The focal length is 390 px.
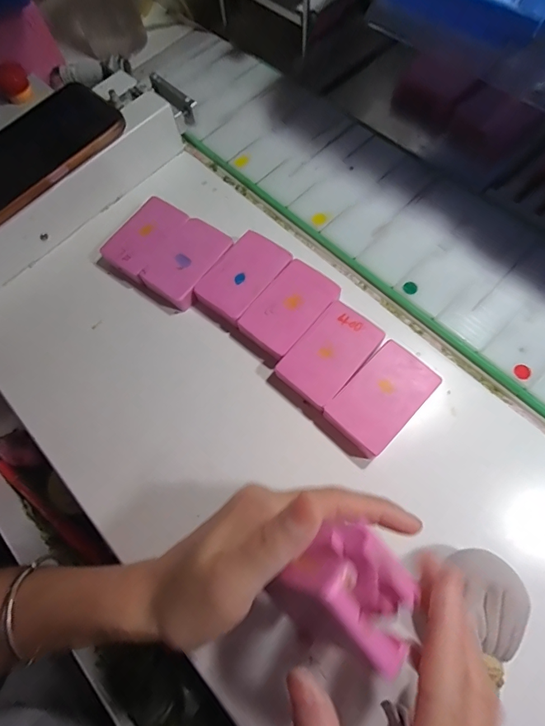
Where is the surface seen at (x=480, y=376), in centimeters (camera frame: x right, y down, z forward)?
(14.7, 1.0, 27.4)

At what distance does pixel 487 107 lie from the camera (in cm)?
32.6

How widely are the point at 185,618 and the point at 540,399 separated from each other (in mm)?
249

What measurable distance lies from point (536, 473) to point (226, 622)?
0.677m

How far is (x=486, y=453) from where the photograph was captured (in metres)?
0.692

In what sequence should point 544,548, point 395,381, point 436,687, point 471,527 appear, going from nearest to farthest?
point 436,687 → point 395,381 → point 544,548 → point 471,527

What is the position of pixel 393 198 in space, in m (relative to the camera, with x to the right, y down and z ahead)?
(0.100, -0.136, 0.321)

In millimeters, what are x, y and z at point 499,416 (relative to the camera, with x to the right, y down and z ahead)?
(399, 94, 682)

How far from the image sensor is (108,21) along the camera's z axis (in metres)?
0.413

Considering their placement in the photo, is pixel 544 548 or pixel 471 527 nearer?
pixel 544 548

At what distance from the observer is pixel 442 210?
31.3 centimetres

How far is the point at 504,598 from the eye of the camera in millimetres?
196

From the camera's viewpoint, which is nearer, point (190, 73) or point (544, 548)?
point (190, 73)

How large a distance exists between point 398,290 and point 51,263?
0.294 m

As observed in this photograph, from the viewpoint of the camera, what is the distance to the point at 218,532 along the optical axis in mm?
175

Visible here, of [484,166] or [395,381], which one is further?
[484,166]

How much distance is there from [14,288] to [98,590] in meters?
0.261

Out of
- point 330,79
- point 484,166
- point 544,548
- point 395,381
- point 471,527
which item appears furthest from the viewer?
point 471,527

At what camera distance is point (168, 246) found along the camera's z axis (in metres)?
0.307

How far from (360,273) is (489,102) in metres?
0.185

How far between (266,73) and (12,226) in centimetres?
28.1

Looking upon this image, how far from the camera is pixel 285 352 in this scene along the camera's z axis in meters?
0.271

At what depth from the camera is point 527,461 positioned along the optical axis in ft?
2.156
